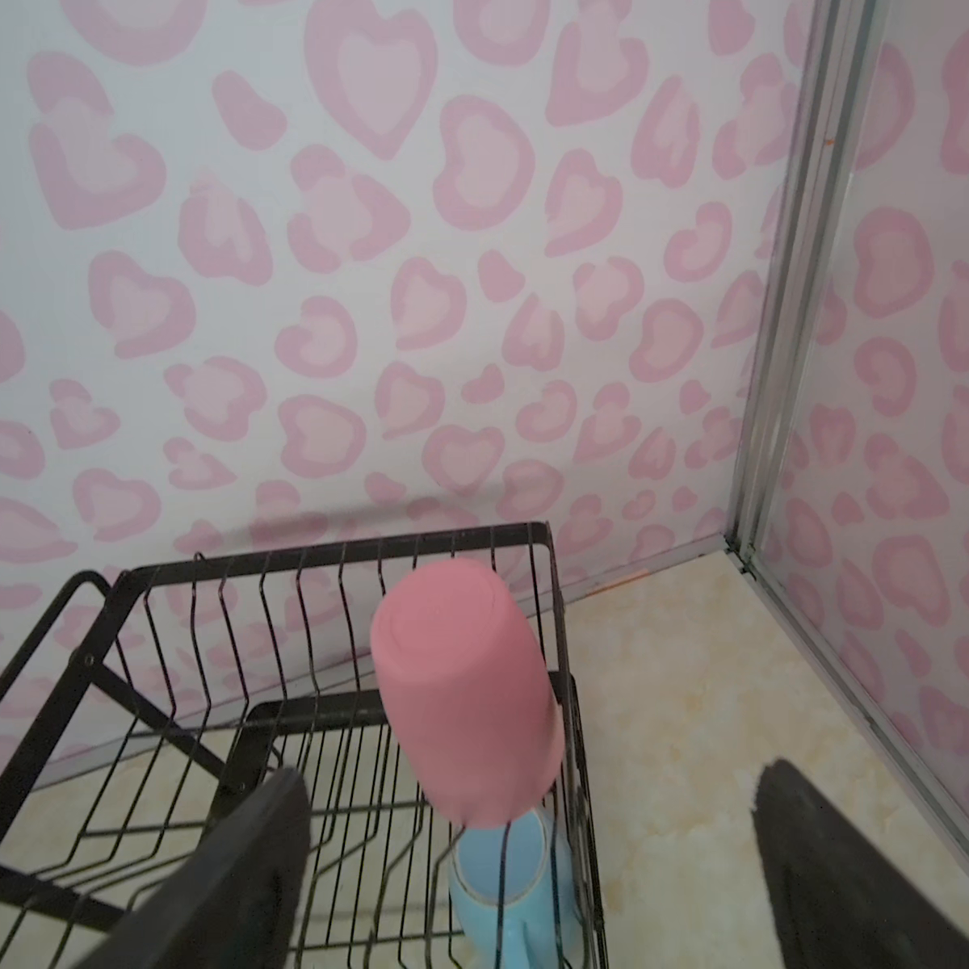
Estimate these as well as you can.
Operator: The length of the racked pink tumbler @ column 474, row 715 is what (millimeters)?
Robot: 116 millimeters.
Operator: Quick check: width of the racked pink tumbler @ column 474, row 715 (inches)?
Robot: 2.7 inches.
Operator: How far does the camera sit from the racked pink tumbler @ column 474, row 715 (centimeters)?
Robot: 21.5 centimeters.
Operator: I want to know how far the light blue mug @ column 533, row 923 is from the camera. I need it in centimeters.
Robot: 30.4 centimeters.
